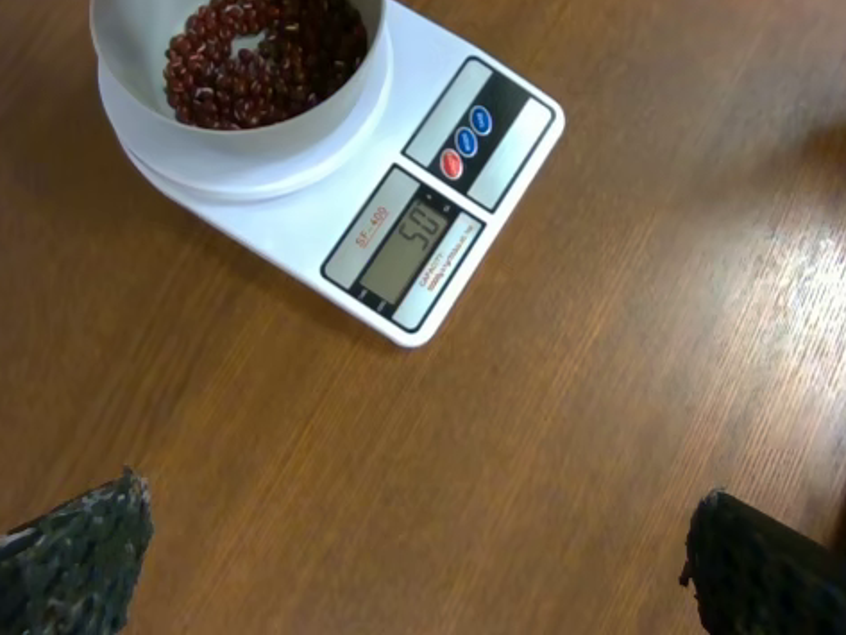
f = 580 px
Operator: Could you work out the full three-part move from my fingertips to the bowl at (x=242, y=72), in cm?
Robot: left by 8.7 centimeters / up by 5.5 centimeters / forward by 22.3 centimeters
